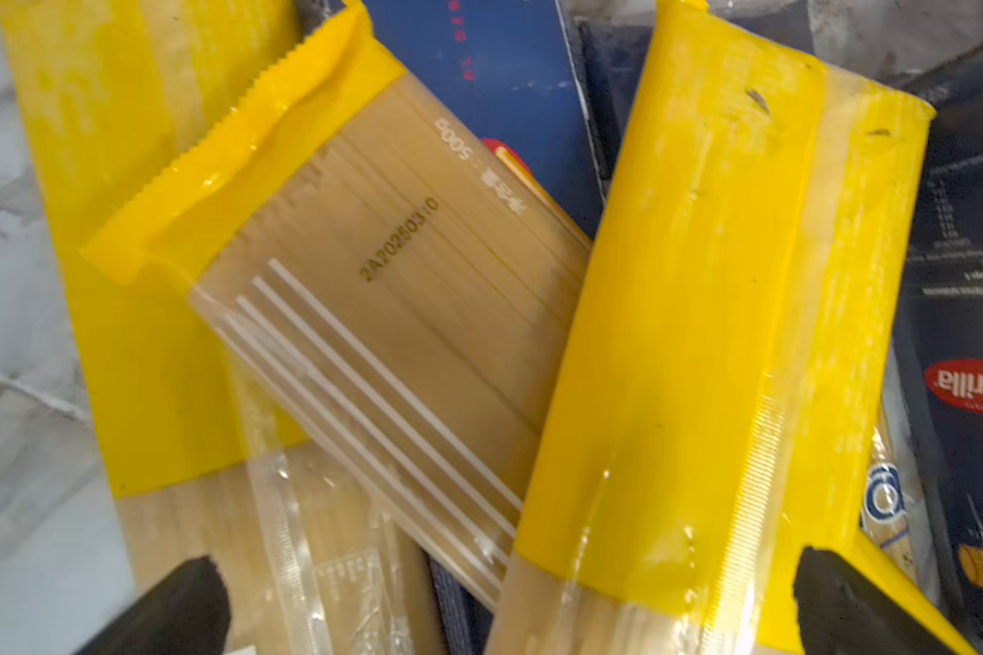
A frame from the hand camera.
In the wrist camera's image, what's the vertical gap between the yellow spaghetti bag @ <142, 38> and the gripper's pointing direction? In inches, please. up 2.6
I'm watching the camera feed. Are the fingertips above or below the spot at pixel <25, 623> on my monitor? above
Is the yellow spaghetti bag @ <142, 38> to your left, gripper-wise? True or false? true
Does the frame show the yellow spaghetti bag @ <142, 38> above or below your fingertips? above
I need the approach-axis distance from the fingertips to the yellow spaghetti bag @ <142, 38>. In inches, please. 4.5
